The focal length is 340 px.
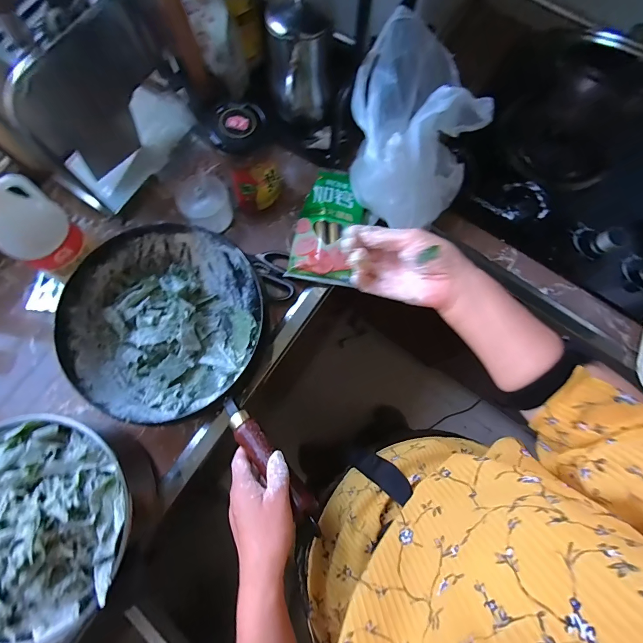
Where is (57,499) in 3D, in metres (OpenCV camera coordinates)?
(-0.298, 0.201, 0.387)

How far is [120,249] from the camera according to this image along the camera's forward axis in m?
0.51

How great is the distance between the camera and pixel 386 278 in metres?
0.37

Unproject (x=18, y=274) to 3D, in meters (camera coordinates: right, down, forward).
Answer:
(-0.511, -0.079, 0.578)

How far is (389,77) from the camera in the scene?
452 mm

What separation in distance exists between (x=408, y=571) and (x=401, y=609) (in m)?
0.03

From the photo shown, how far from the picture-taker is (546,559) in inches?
7.43

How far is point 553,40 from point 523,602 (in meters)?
0.71

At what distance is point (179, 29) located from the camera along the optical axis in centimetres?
47.4

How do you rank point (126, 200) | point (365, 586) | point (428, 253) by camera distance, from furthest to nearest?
point (126, 200)
point (428, 253)
point (365, 586)

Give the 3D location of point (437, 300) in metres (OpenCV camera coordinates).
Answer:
(0.113, -0.020, 0.336)

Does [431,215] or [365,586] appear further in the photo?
[431,215]

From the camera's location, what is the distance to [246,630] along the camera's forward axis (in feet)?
0.95

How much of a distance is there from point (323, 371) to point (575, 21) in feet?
3.70

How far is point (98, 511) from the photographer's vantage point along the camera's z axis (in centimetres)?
40.3

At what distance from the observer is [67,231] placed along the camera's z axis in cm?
47.6

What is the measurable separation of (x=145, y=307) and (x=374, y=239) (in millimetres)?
354

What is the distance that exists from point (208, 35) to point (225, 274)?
1.243ft

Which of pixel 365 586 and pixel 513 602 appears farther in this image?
pixel 365 586

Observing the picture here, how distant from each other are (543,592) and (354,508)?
0.22 meters

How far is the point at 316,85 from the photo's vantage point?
22.14 inches

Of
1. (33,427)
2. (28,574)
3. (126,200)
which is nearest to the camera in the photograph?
(28,574)

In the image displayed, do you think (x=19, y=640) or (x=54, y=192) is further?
(x=54, y=192)
